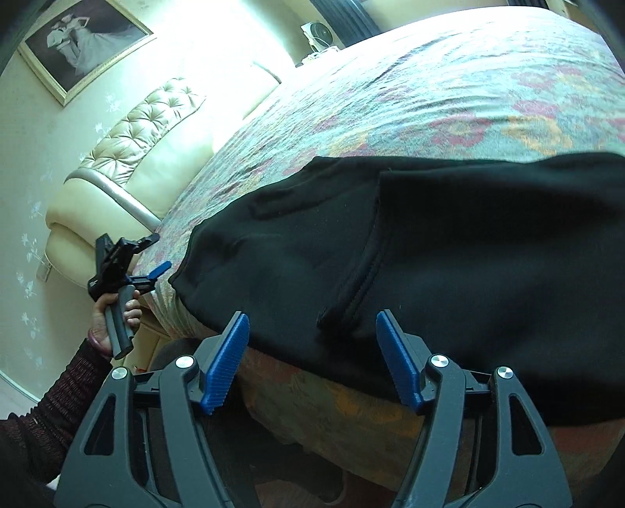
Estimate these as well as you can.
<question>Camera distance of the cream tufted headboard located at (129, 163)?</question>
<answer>Approximately 85.1 cm</answer>
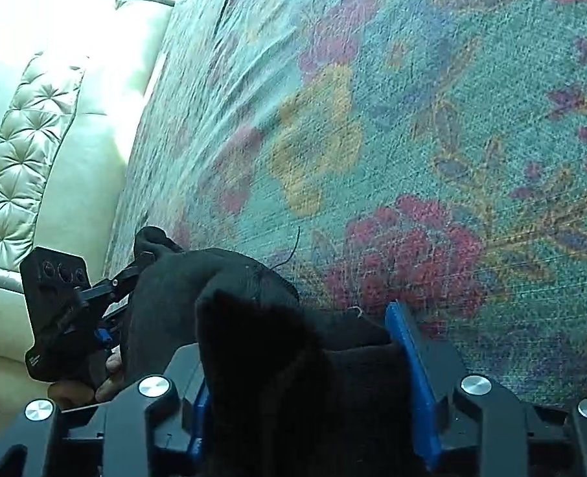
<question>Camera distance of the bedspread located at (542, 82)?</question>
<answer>Approximately 8.4 cm</answer>
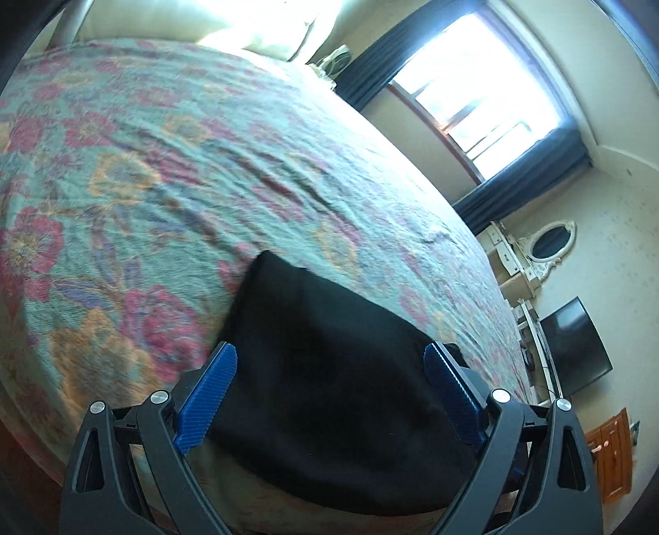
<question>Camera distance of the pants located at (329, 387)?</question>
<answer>Approximately 20.5 cm</answer>
